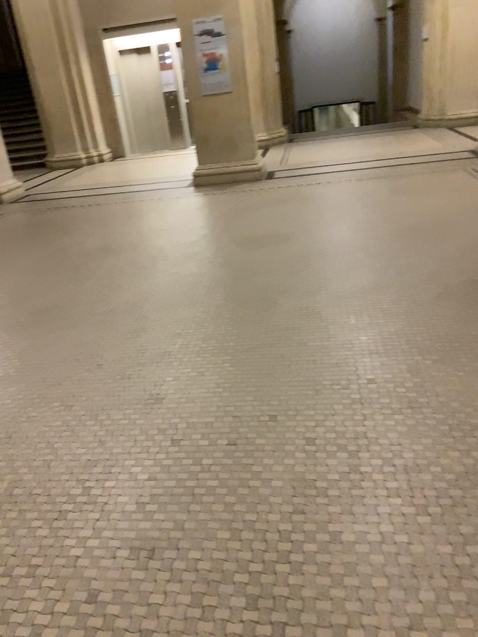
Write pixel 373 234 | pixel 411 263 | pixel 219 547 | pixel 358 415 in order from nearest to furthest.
pixel 219 547
pixel 358 415
pixel 411 263
pixel 373 234

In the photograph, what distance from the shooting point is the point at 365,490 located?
181 centimetres

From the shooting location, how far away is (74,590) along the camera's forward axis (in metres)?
1.57

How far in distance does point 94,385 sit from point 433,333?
1.76m

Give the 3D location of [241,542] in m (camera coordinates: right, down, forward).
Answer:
(0.01, 0.73, 1.66)

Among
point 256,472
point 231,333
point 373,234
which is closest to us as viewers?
point 256,472

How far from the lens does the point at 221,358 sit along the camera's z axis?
2775 millimetres

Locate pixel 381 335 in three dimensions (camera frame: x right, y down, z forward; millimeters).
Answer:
(759, 129, 2795)

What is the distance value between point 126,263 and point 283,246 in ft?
4.42

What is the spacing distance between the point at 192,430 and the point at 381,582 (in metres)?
1.00

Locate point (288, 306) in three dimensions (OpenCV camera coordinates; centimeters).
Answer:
(32, -3, 330)

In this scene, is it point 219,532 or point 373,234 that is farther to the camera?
point 373,234

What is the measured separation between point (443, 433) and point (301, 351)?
0.89 meters

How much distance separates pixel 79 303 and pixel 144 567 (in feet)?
8.09

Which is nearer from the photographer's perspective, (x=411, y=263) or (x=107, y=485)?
(x=107, y=485)

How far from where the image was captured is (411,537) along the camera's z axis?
1.60m

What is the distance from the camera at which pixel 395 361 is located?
8.36 ft

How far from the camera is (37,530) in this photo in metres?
1.80

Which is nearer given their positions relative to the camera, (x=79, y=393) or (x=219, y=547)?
(x=219, y=547)

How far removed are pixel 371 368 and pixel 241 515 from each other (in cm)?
106

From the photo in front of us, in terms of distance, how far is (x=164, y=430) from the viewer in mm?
2252

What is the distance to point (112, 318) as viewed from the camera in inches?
136

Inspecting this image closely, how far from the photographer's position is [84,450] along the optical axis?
218 centimetres
